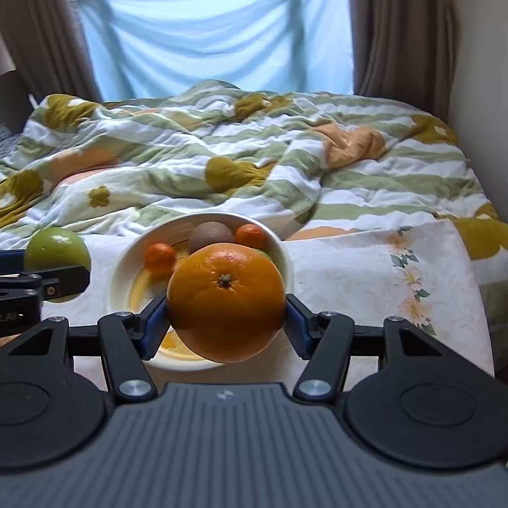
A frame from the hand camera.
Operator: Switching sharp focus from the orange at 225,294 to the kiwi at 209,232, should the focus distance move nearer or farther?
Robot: Farther
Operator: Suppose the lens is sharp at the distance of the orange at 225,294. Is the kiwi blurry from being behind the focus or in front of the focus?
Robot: Behind the focus
